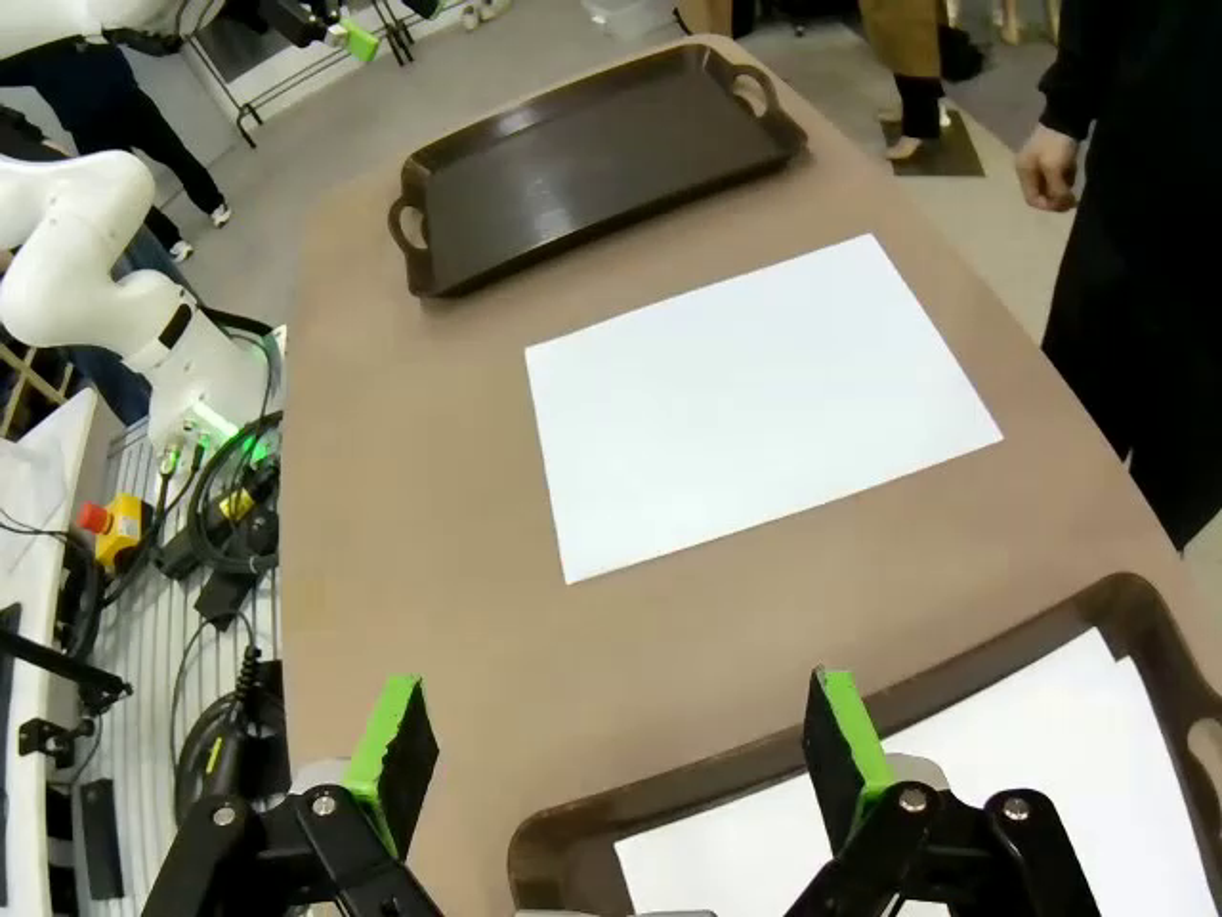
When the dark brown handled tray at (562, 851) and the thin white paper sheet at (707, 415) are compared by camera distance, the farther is the thin white paper sheet.
